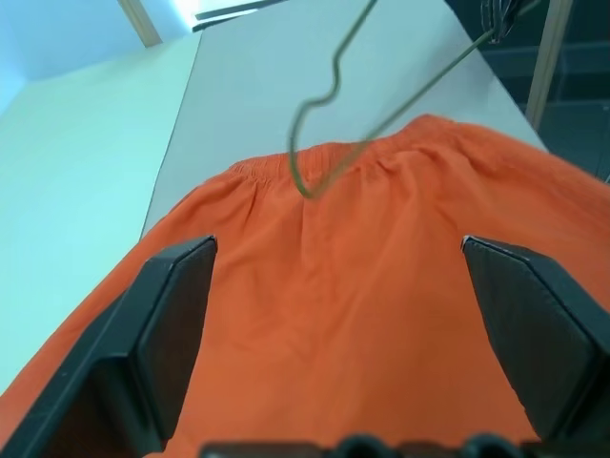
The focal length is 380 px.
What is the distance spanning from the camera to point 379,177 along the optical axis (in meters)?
0.30

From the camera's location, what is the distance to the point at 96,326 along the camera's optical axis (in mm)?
66

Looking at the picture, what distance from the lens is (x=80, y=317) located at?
29.7 cm

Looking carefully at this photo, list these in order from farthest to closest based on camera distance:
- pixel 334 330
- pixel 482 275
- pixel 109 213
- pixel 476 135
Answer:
pixel 109 213 > pixel 476 135 > pixel 334 330 > pixel 482 275

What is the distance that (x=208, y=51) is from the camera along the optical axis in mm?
623

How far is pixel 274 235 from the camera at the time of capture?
290 millimetres

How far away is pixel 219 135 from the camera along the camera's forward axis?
454 mm

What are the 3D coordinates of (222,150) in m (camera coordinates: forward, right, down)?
(0.433, -0.093, -0.089)

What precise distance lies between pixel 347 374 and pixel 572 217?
6.88 inches

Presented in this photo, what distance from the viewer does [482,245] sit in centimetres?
9.8

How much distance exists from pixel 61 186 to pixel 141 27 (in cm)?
42.9

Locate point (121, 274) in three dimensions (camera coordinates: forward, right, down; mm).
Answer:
(308, -150, 39)

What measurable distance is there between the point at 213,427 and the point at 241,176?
212 millimetres

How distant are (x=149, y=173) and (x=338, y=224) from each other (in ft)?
0.88

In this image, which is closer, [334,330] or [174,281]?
[174,281]

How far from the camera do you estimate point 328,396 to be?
8.33 inches

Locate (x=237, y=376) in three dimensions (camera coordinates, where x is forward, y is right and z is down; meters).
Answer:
(0.236, -0.041, 0.095)

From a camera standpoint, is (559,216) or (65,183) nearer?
(559,216)

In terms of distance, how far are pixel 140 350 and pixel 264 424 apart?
0.18 metres

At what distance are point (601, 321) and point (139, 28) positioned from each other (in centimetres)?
86.4

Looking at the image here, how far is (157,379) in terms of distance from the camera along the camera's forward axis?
0.07 metres

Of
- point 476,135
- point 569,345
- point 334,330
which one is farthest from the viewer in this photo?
point 476,135

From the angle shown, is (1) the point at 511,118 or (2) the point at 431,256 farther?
(1) the point at 511,118
